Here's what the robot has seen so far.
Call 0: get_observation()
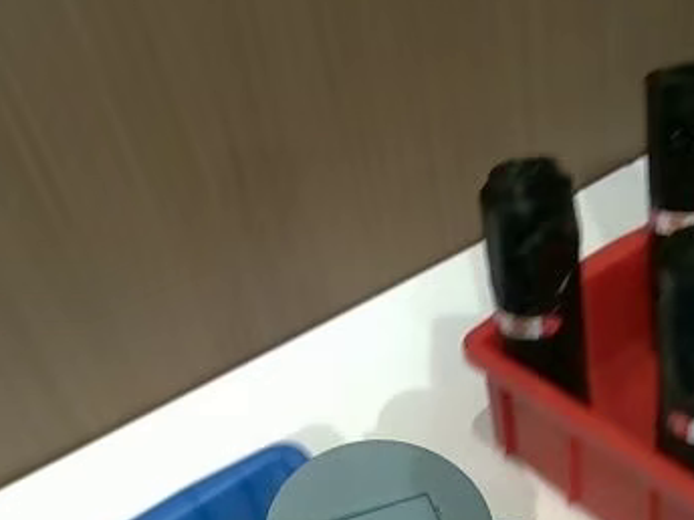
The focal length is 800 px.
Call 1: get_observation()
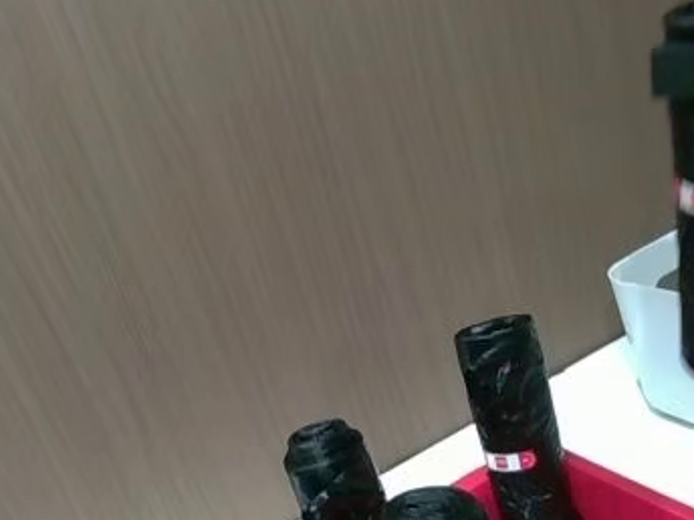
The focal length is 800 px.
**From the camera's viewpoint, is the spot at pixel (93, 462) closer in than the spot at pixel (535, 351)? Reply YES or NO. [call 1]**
NO

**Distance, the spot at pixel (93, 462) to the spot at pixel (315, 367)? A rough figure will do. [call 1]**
That's roughly 0.17 m.

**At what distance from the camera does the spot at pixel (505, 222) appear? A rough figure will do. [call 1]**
Around 0.66 m.

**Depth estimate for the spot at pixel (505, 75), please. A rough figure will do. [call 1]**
Estimated at 0.64 m.

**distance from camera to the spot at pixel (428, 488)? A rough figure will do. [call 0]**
0.18 m or so.

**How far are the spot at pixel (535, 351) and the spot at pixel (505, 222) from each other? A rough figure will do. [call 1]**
Estimated: 0.24 m.

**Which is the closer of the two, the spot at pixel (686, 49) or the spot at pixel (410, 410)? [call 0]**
The spot at pixel (410, 410) is closer to the camera.

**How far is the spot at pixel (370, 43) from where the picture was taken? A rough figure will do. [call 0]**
Estimated at 0.51 m.

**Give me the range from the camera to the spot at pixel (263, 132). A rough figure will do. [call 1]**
Estimated at 0.56 m.

